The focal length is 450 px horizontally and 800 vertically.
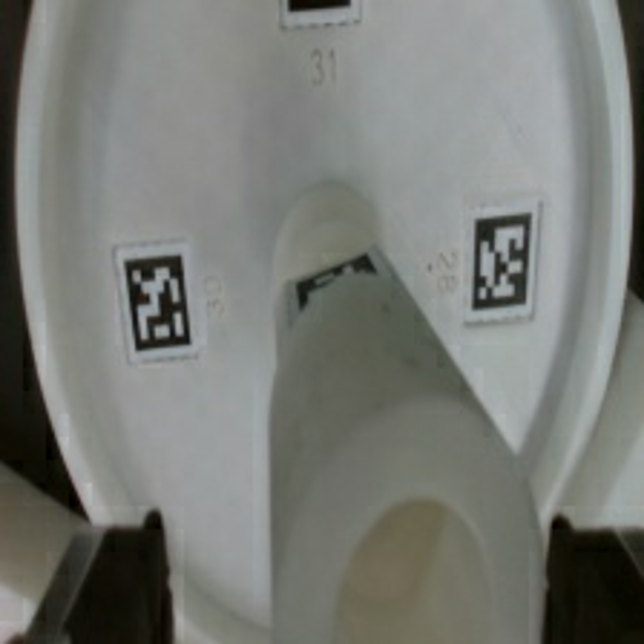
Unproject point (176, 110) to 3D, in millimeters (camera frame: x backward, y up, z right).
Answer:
(-150, 38, -49)

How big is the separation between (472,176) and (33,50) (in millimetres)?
140

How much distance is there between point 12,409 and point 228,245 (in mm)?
96

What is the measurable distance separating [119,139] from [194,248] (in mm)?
31

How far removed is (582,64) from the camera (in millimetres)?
149

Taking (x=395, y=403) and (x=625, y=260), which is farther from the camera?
(x=625, y=260)

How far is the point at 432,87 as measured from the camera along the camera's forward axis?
0.498 feet

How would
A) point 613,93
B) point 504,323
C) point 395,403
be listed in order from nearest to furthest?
point 395,403
point 613,93
point 504,323

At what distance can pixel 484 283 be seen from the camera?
0.168m

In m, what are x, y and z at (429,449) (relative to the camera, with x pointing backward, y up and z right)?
(-0.065, -0.011, 0.015)

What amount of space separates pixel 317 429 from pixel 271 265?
96 millimetres

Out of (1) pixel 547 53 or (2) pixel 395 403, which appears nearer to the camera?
(2) pixel 395 403

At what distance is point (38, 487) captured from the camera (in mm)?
186

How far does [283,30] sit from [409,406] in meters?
0.104

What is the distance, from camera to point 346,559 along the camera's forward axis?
0.218 feet

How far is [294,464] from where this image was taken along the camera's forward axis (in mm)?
72

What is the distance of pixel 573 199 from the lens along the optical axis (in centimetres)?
16.1

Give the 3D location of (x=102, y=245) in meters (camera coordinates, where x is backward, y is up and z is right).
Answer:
(-0.158, 0.014, -0.078)

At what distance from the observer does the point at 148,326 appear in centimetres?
16.6

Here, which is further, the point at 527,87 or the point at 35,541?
the point at 35,541

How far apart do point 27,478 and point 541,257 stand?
20.7cm

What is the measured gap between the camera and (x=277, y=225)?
0.525 ft

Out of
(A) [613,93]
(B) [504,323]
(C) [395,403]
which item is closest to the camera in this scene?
(C) [395,403]
